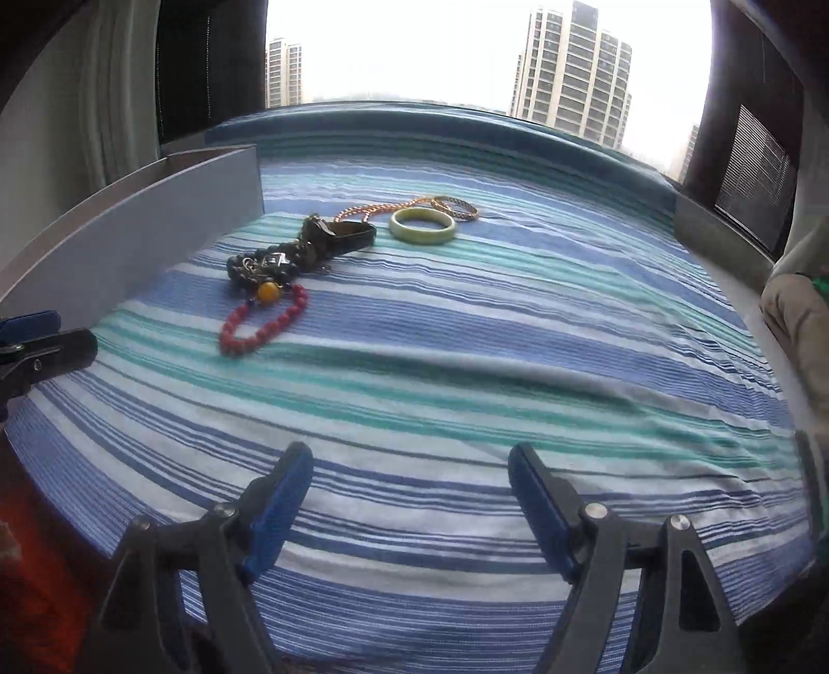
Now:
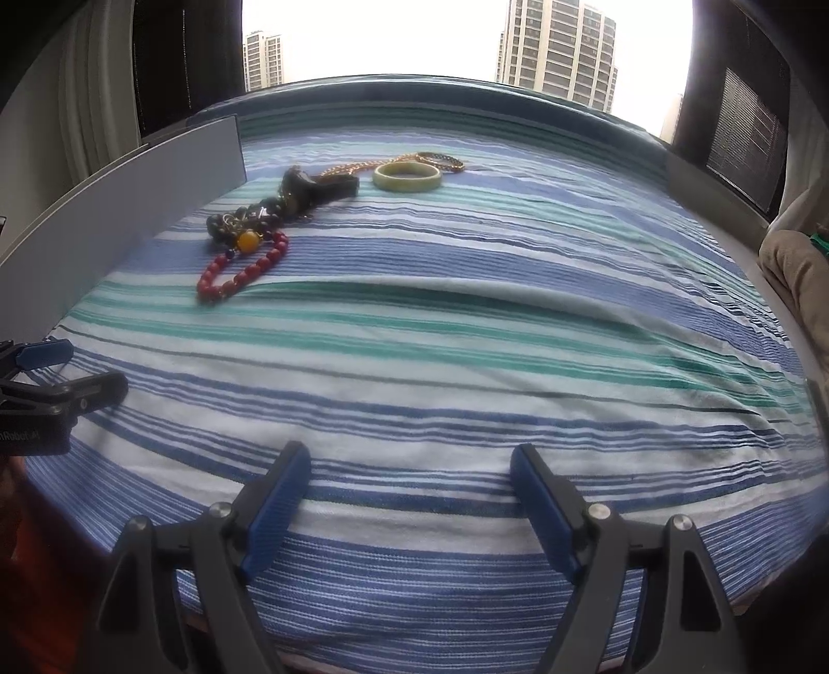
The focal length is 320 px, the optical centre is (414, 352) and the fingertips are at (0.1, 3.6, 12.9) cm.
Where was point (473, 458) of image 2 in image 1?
[468, 524]
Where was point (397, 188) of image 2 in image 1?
[412, 240]
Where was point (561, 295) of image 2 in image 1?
[561, 372]
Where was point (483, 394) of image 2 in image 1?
[481, 469]
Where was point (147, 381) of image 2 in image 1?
[175, 429]
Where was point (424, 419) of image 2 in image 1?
[428, 490]
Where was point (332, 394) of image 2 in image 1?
[350, 462]
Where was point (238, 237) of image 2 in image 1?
[258, 287]
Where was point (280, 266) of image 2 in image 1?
[300, 324]
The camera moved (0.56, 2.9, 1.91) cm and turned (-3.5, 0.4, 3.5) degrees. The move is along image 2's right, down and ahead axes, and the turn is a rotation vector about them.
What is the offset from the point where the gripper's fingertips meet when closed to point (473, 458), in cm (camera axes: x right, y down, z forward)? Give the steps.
Match in image 1: (468, 524)
Lens distortion: too large to triangulate
Estimated depth: about 11.7 cm
Right of the camera: about 2.3 cm
Down from the camera: about 4.1 cm
From the fingertips = (right, down, depth) - fingertips = (2.3, 4.1, 11.7) - (0.1, 3.6, 12.9) = (2.2, 0.5, -1.2) cm
If I closed now, would that point be between the fingertips? maybe
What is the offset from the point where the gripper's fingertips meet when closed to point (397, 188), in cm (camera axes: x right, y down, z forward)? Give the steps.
Match in image 1: (412, 240)
Lens distortion: too large to triangulate
Estimated depth: about 29.5 cm
Right of the camera: about -1.7 cm
Down from the camera: about -16.6 cm
From the fingertips = (right, down, depth) - fingertips = (-1.7, -16.6, 29.5) - (0.1, 3.6, 12.9) = (-1.8, -20.2, 16.6) cm
If I closed now, would that point be between the fingertips? no
